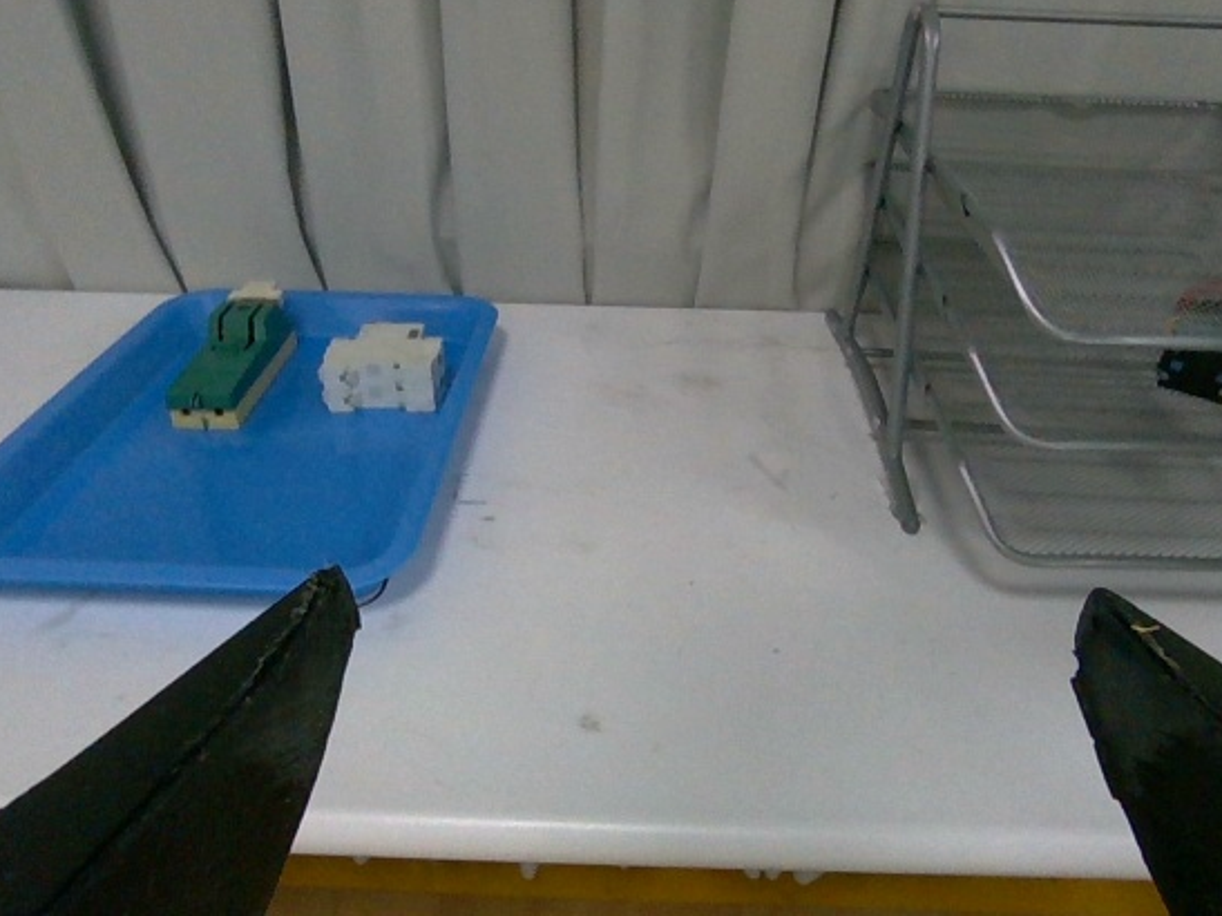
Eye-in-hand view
Determine the distance from the white terminal block seen at (x=383, y=371) to the green-and-cream block seen at (x=226, y=358). 11.5 centimeters
Which has the lower depth value, the white terminal block seen at (x=383, y=371) or the table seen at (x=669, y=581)? the table
Tell me the width of the green-and-cream block seen at (x=226, y=358) in the real world. 5.7 centimeters
I'm curious how wide the white terminal block seen at (x=383, y=371) is. 8.2 centimeters
How far away from the viewer does the green-and-cream block seen at (x=226, y=358) sit? 62.0 centimeters
